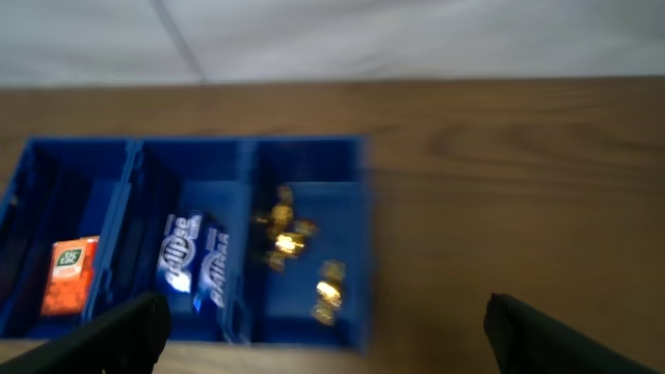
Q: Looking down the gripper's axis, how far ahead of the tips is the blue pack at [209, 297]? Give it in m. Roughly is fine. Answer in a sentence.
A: For the fingertips to be even with the blue pack at [209, 297], the arm must advance 0.13 meters.
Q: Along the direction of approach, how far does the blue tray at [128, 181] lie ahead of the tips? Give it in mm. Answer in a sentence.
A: Along the tool axis, the blue tray at [128, 181] sits beyond the tool tip by 159 millimeters.
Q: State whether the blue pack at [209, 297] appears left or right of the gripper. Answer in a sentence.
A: To grasp the blue pack at [209, 297], the jaws have to slide left.
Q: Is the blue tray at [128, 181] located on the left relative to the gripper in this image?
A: yes
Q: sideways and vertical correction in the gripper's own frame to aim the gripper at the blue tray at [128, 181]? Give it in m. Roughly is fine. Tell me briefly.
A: You'd move 0.16 meters left and 0.04 meters down.
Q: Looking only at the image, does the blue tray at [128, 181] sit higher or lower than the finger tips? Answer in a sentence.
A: In the image, the blue tray at [128, 181] appears higher than the finger tips.
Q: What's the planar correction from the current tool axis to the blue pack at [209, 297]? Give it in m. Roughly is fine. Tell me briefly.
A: It's 0.10 meters left and 0.14 meters down.
